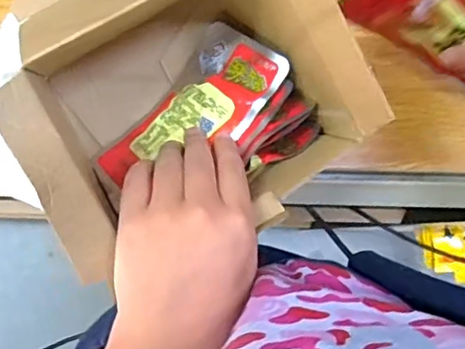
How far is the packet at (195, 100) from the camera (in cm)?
40.5
